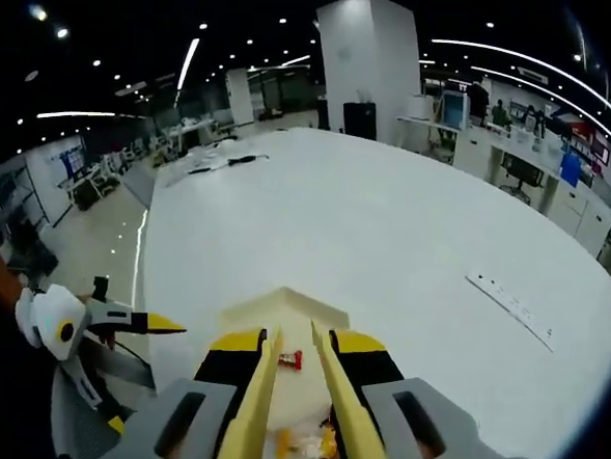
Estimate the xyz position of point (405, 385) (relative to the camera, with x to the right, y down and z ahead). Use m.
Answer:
(0.034, 0.052, 0.054)

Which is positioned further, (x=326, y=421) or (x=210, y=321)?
(x=210, y=321)

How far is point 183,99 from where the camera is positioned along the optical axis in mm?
4358

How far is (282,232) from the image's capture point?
1.735 feet

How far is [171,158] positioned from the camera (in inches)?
177.99

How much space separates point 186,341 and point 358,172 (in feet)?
2.466

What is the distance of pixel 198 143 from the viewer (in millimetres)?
4646

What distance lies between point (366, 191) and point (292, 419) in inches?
24.48

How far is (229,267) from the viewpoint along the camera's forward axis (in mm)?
444

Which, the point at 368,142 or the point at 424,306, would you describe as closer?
the point at 424,306

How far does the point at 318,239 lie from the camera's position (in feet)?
1.619

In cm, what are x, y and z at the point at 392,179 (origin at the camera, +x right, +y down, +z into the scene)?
(31.1, -18.0, 72.7)

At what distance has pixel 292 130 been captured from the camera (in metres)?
1.624

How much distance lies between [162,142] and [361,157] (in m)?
5.802

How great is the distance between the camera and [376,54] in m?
1.877

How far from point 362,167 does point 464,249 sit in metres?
0.533
